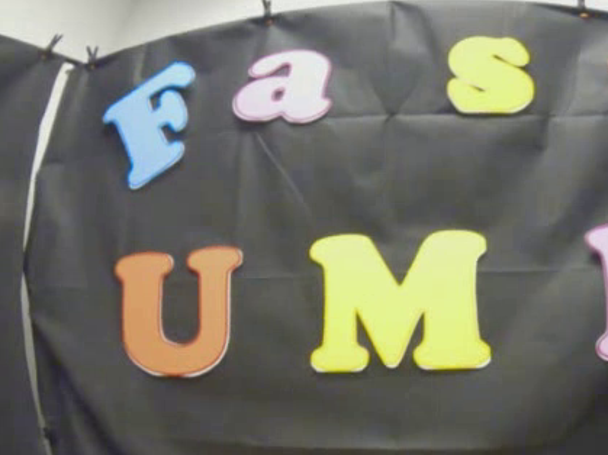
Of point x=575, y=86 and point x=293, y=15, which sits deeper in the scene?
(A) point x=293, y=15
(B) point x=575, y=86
(A) point x=293, y=15
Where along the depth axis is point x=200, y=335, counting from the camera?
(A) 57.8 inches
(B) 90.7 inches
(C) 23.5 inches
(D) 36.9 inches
(D) 36.9 inches
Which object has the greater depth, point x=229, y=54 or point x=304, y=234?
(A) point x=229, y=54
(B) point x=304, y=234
(A) point x=229, y=54
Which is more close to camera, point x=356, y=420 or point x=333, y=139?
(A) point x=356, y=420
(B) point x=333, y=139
(A) point x=356, y=420
